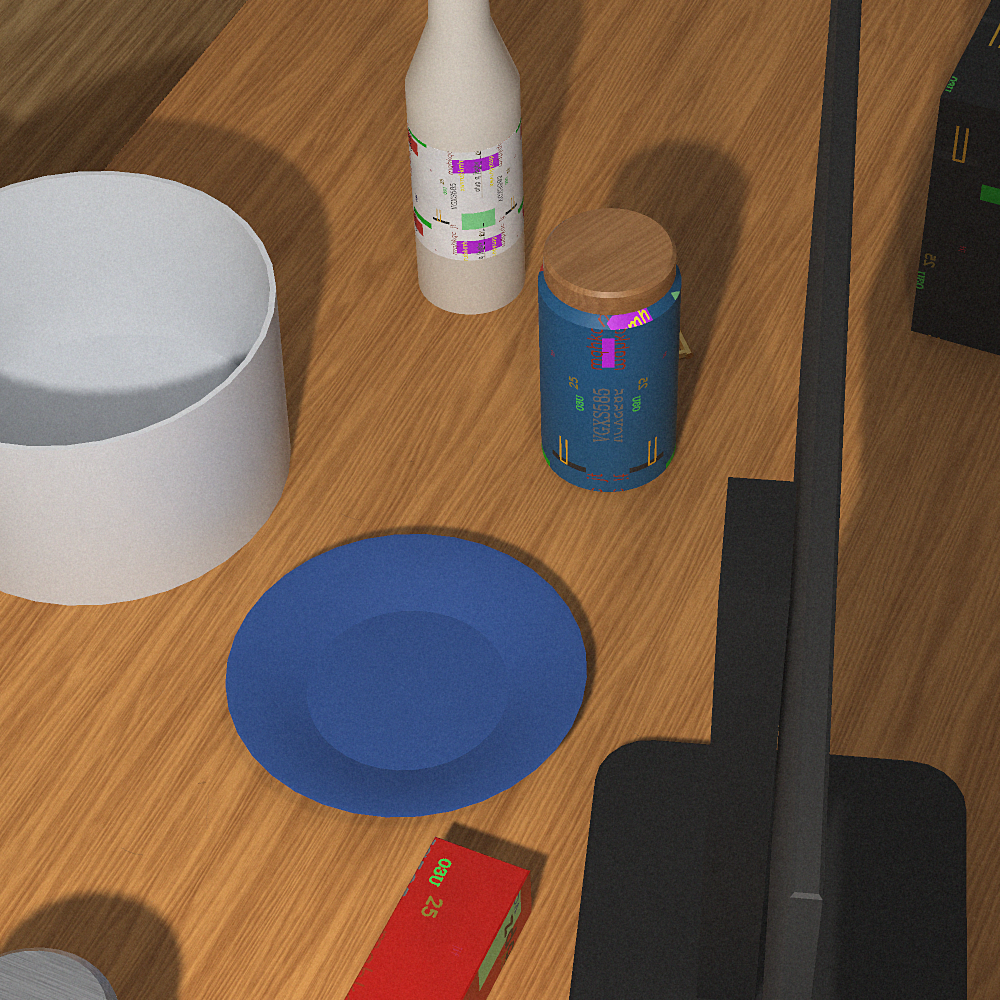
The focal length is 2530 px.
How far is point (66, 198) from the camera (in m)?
1.32
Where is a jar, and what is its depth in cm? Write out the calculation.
Position in the image: (609, 349)
Edges: (609, 208), (609, 491)
Span in pixels = 491 - 208 = 283 px
Actual span ~ 14.9 cm
Distance from the camera = focal length * actual span / span in pixels = 2530 * 14.9 / 283 = 133.2 cm
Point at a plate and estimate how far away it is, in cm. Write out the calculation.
Position in the image: (406, 675)
Edges: (226, 675), (586, 675)
Span in pixels = 586 - 226 = 360 px
Actual span ~ 17.1 cm
Distance from the camera = focal length * actual span / span in pixels = 2530 * 17.1 / 360 = 120.2 cm
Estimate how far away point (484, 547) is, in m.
1.25
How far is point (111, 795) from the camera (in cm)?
118.3
